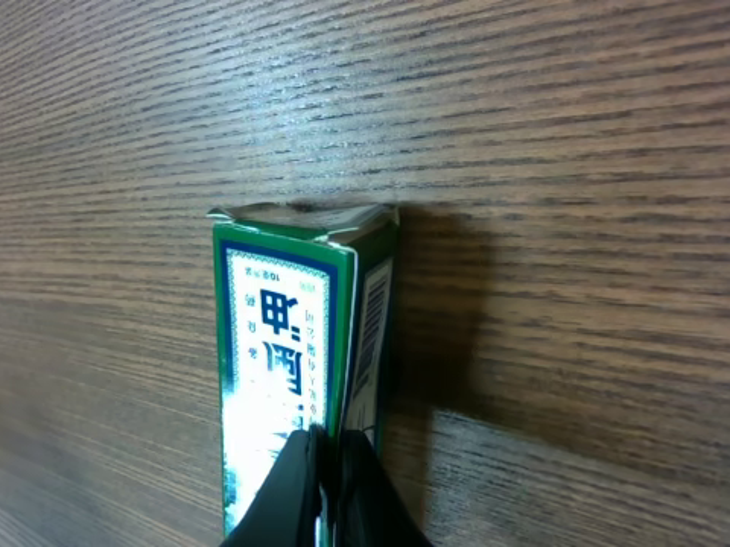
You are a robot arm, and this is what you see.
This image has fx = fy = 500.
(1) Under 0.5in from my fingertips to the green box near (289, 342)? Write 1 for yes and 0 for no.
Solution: 0
